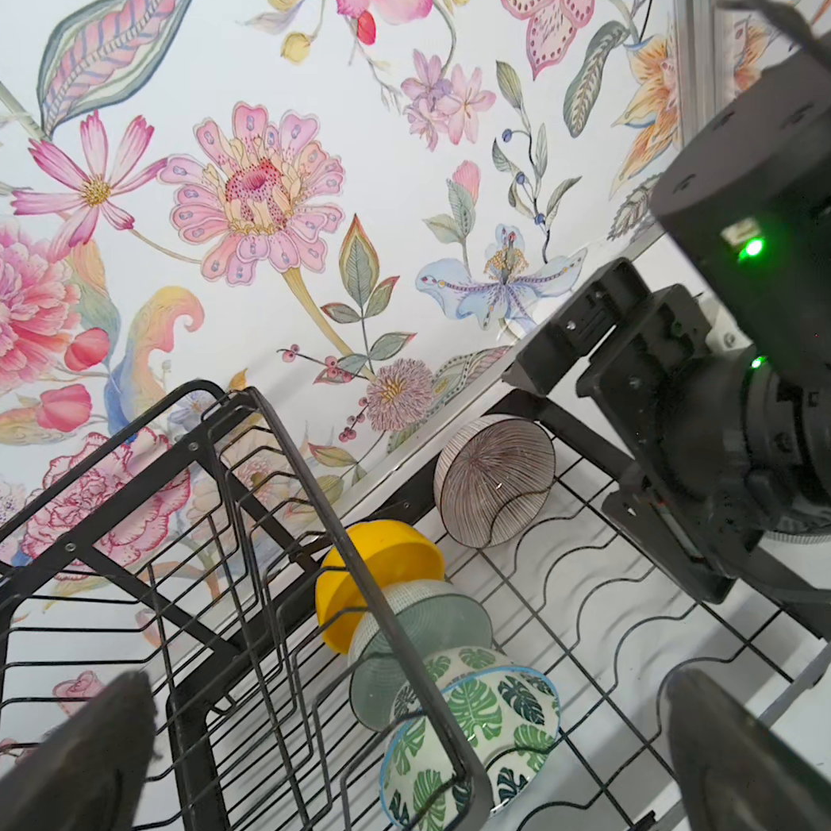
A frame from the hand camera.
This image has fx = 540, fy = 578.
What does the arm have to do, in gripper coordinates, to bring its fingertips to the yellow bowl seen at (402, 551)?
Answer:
The fingertips will meet the yellow bowl seen at (402, 551) after a gripper-frame move of 0.3 centimeters to the left, 19.3 centimeters down and 25.8 centimeters forward.
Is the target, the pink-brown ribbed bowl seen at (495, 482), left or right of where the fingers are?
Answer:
The pink-brown ribbed bowl seen at (495, 482) lies to the gripper's right.
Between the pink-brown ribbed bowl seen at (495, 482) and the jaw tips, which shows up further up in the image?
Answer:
In the image, the pink-brown ribbed bowl seen at (495, 482) appears further up.
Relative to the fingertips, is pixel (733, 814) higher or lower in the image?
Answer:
In the image, pixel (733, 814) appears lower than the fingertips.
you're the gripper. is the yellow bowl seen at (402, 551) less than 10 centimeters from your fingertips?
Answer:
No.
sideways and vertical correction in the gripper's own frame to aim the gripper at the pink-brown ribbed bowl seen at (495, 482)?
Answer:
In the gripper's own frame, pointing the fingers straight at the pink-brown ribbed bowl seen at (495, 482) calls for a shift of 8.3 centimeters to the right and 19.6 centimeters down.
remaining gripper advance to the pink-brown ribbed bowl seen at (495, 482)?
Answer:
The pink-brown ribbed bowl seen at (495, 482) lies ahead of the gripper tips, along the gripper axis, by 34.8 centimeters.
